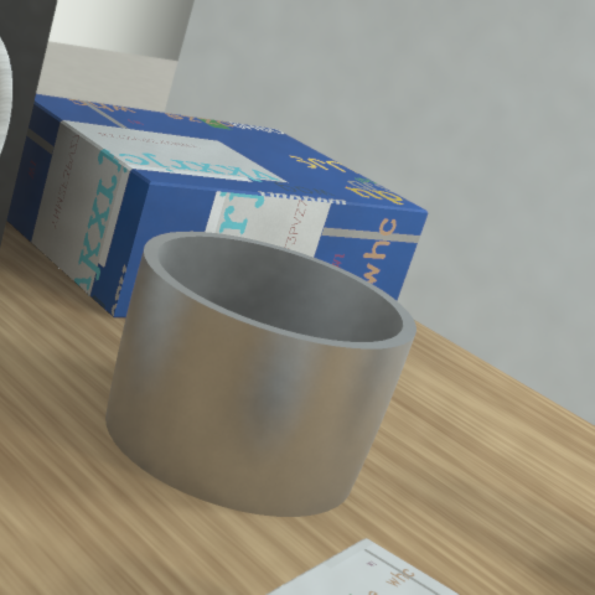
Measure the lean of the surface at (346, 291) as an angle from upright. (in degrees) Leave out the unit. 0
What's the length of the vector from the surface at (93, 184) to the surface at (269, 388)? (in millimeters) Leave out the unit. 139
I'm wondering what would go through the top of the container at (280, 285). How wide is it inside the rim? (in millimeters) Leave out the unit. 64
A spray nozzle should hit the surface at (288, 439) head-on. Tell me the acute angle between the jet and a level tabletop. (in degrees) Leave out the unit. 2
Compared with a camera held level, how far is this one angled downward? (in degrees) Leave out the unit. 17
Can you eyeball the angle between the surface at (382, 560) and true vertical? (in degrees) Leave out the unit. 90
